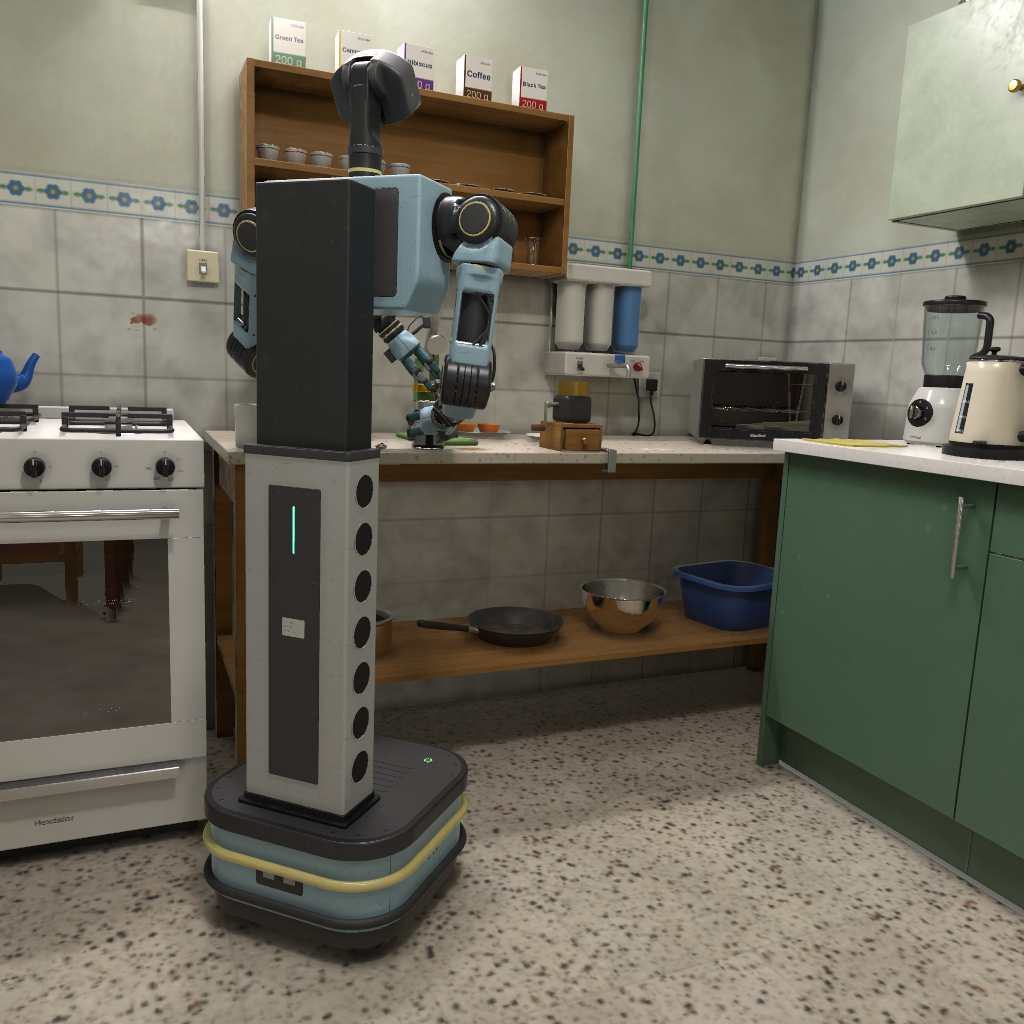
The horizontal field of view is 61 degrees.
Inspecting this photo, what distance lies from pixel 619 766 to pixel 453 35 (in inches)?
82.65

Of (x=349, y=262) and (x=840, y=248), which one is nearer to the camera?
(x=349, y=262)

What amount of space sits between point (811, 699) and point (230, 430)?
1702mm

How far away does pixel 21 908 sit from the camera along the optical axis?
1.67 meters

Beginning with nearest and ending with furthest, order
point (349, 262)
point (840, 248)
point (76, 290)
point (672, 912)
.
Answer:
point (349, 262) → point (672, 912) → point (76, 290) → point (840, 248)

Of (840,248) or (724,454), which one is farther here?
(840,248)

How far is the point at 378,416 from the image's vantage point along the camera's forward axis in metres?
2.56

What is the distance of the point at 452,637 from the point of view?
2.48 meters

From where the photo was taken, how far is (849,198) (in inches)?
111.95

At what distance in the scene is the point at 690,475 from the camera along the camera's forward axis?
9.749 feet

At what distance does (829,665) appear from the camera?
217.5 cm

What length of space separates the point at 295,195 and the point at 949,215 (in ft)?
5.67

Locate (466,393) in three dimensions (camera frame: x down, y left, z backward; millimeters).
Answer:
(-211, 81, -1557)

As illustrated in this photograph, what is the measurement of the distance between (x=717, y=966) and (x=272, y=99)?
227.5cm

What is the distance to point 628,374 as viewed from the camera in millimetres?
2558

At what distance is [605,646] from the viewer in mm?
2461

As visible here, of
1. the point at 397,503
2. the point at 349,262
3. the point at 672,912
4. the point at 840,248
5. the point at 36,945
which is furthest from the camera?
the point at 840,248

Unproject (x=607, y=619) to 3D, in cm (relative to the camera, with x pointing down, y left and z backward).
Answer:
(31.3, -27.8, -254.4)

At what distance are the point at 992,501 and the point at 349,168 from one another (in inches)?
55.42

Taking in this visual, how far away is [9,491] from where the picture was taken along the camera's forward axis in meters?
1.70

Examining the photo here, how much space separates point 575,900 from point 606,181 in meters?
2.07

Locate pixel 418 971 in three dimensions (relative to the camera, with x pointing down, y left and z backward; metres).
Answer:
(0.812, 0.165, -1.542)

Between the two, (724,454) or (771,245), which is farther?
(771,245)
